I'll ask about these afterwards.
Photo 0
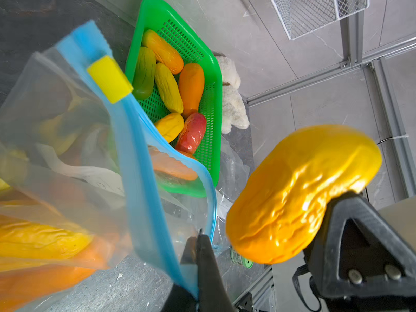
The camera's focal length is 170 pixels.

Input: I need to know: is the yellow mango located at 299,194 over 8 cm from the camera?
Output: Yes.
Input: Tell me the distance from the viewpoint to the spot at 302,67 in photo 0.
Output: Roughly 69.8 cm.
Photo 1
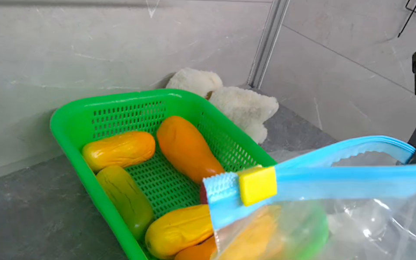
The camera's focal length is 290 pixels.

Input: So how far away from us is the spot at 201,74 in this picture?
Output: The depth is 64.0 cm.
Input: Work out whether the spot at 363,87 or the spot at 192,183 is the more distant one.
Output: The spot at 363,87 is farther.
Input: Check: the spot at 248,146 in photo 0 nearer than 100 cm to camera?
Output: Yes.
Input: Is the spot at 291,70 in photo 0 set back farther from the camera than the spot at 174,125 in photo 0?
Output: Yes.
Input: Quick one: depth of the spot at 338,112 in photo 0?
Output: The camera is 71.2 cm from the spot at 338,112 in photo 0.
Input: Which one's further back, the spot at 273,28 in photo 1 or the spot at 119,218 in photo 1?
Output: It's the spot at 273,28 in photo 1.
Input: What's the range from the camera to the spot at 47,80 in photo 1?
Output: The depth is 48.0 cm.
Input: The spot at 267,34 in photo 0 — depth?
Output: That's 52.5 cm.
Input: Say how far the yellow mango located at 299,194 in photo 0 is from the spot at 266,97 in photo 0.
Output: I get 84.9 cm.
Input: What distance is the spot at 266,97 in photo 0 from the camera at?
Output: Depth: 86.8 cm.
